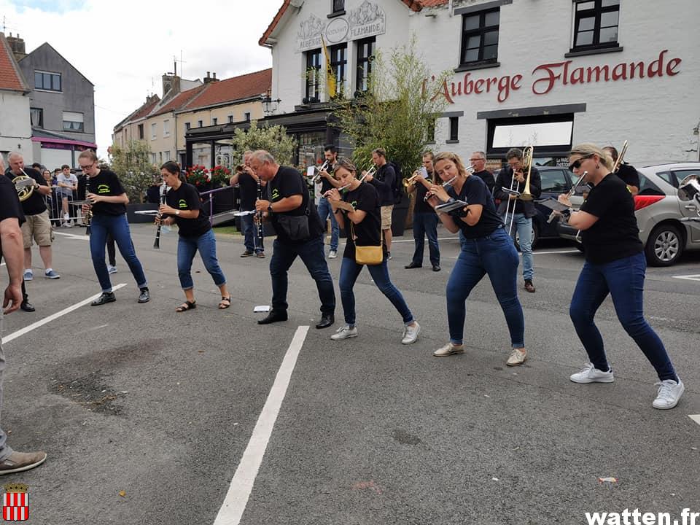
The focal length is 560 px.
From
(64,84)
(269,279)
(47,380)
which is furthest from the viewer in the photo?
(64,84)

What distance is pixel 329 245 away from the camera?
43.4 feet

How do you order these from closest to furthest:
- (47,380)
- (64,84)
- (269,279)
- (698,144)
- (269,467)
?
(269,467) < (47,380) < (269,279) < (698,144) < (64,84)

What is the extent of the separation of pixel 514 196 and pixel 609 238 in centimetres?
387

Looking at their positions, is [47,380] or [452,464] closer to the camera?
[452,464]

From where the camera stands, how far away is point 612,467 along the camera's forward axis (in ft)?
10.4

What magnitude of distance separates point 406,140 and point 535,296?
976 cm

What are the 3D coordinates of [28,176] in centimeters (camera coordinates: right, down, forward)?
(-507, -136, 888)

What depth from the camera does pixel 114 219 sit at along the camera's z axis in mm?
7371

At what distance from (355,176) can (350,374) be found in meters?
2.15

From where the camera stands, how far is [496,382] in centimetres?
452

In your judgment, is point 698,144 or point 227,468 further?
point 698,144

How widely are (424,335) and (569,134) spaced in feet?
48.0

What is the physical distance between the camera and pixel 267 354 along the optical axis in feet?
17.4

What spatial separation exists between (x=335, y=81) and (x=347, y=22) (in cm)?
247

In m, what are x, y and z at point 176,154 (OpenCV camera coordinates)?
(-14.17, -8.77, 45.81)

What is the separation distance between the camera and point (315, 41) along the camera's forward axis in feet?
82.6

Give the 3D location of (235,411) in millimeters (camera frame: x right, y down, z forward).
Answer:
(-810, 1059, 3992)

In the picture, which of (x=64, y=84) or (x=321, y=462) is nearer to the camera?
(x=321, y=462)

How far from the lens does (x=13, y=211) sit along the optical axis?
359 cm

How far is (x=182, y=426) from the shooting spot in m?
3.75

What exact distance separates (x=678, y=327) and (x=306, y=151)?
1819cm

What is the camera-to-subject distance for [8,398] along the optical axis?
4.28 metres
